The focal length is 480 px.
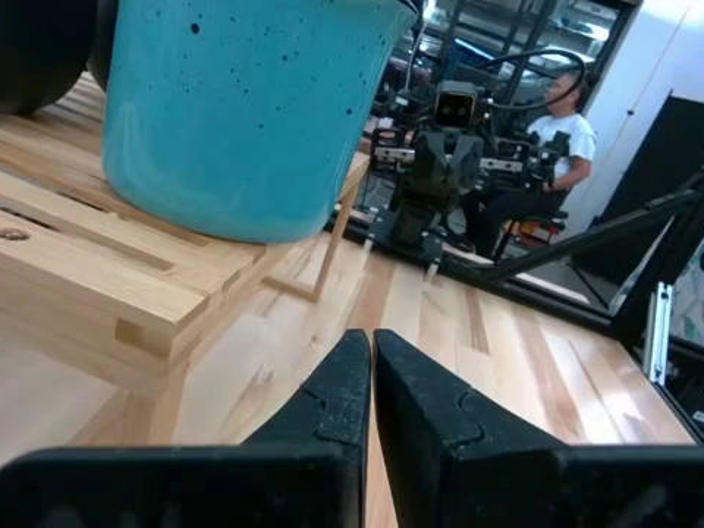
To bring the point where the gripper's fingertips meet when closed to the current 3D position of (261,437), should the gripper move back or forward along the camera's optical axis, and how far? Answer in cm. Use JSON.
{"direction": "back", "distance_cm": 5.0}

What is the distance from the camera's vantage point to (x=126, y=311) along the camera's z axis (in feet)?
0.368

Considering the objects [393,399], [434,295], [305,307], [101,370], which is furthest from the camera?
[434,295]

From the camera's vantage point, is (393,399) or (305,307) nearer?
(393,399)

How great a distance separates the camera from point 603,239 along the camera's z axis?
2.487ft

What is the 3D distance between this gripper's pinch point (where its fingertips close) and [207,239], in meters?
0.085

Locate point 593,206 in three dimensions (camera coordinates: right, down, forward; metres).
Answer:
(2.664, -0.641, 5.394)

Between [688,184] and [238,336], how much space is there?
2.270 ft

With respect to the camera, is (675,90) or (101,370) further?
(675,90)

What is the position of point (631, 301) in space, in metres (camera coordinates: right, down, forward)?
(0.444, 0.060, 0.776)

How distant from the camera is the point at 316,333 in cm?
49.9

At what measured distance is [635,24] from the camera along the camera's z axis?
511.7cm

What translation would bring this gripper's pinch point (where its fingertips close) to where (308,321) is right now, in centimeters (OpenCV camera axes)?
(-5.2, 4.3, 40.7)

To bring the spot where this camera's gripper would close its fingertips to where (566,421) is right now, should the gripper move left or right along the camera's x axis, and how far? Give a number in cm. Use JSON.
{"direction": "right", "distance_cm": 22.0}

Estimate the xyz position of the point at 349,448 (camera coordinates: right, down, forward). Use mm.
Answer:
(0, 22, 57)

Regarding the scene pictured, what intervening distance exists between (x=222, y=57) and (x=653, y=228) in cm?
82.2

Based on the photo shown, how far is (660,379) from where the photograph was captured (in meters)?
0.681

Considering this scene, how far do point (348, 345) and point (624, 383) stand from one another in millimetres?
677

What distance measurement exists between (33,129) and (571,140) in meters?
2.757

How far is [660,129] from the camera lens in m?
4.895

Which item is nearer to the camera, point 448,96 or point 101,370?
point 101,370

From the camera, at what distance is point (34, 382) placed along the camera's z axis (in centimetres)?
31.4

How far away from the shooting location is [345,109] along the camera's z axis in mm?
165

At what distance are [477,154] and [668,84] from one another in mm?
5542

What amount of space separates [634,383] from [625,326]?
148mm

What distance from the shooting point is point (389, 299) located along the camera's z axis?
644 millimetres

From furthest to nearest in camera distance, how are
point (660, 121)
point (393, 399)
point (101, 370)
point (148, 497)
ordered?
point (660, 121) → point (101, 370) → point (393, 399) → point (148, 497)
